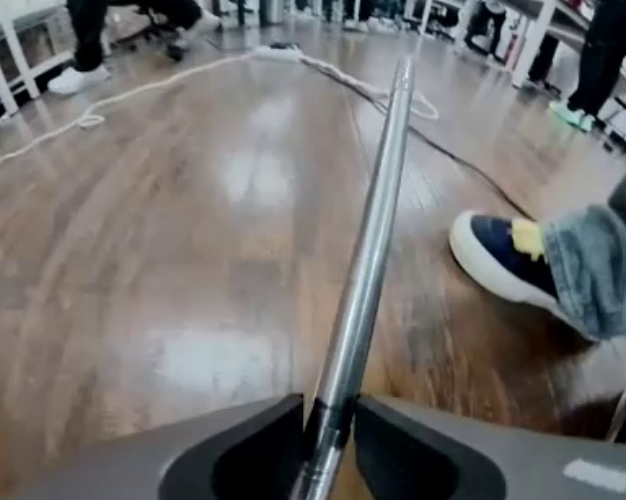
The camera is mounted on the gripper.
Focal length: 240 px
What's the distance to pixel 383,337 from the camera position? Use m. 0.20
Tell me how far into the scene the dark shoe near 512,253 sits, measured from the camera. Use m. 0.21
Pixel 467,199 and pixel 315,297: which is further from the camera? pixel 467,199
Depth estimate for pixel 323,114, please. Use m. 0.47
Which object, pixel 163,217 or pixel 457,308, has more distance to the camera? pixel 163,217
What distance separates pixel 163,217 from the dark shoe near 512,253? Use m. 0.40
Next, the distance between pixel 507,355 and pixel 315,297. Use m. 0.21
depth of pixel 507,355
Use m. 0.19
